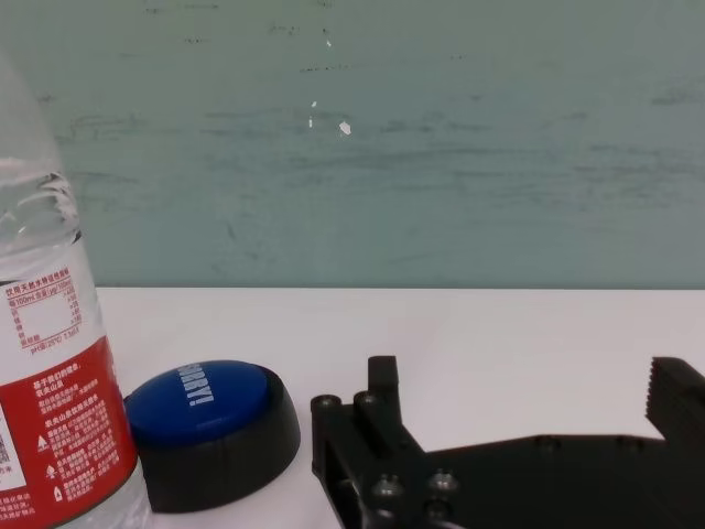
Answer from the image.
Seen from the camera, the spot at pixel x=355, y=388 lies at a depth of 14.8 inches.
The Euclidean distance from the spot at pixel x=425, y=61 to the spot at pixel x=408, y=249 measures 5.3 inches.
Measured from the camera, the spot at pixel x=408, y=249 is 19.8 inches away.
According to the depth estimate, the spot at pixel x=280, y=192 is 20.3 inches from the camera.
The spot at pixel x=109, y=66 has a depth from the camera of 20.3 inches.
